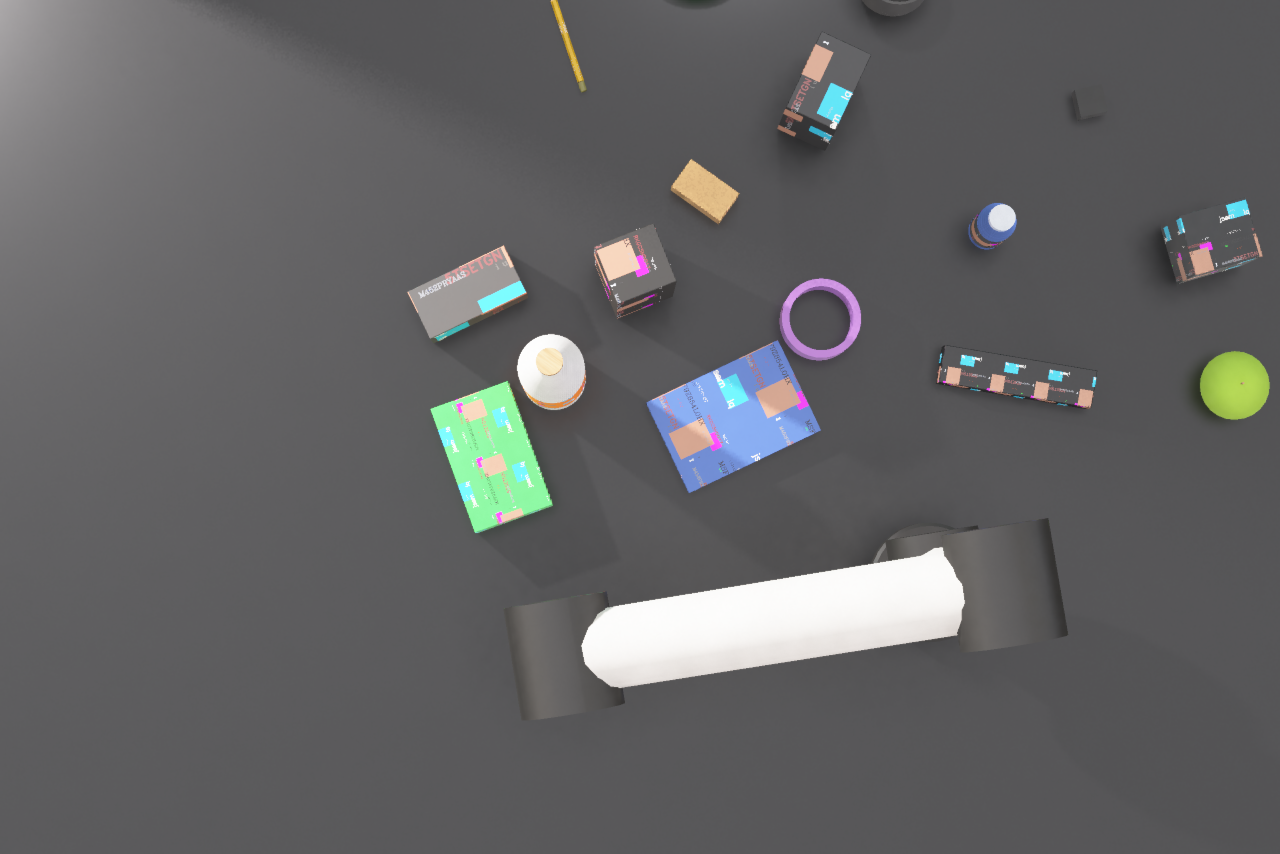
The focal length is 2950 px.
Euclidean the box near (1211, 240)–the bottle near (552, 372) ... 0.80 m.
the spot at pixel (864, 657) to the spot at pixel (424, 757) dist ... 0.54 m.
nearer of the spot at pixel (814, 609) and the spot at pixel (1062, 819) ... The spot at pixel (814, 609).
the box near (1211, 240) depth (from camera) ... 3.43 m.
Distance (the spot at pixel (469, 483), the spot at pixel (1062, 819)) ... 0.81 m.
